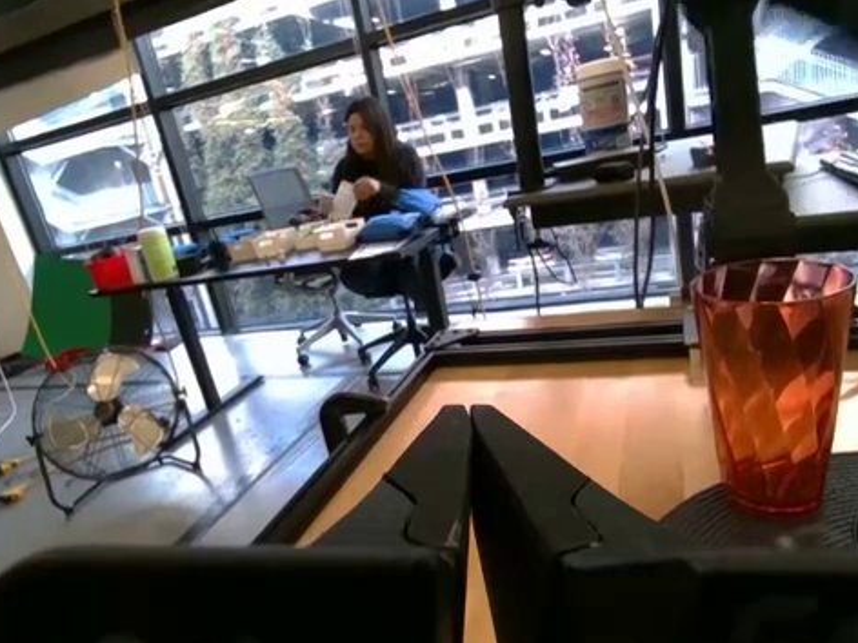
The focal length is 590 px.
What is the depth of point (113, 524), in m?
2.249
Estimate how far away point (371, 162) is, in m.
2.811
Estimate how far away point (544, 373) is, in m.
0.701
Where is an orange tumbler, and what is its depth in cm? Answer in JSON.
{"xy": [771, 304], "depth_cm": 34.0}
